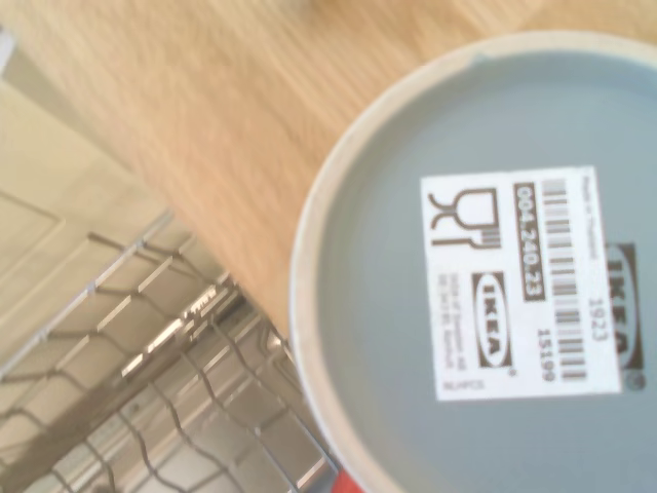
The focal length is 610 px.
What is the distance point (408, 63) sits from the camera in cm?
18.4

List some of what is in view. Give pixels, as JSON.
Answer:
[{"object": "wire rack", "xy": [154, 390]}]

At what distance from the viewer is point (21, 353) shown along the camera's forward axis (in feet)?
1.041

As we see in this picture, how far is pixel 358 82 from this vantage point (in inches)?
7.26

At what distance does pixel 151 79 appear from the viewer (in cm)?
18.6

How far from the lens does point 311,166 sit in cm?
18.0

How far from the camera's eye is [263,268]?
0.175m

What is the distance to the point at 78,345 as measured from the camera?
352mm

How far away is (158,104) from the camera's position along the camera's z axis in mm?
184

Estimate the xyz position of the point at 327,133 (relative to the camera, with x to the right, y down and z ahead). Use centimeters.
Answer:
(-0.3, -3.5, 18.2)
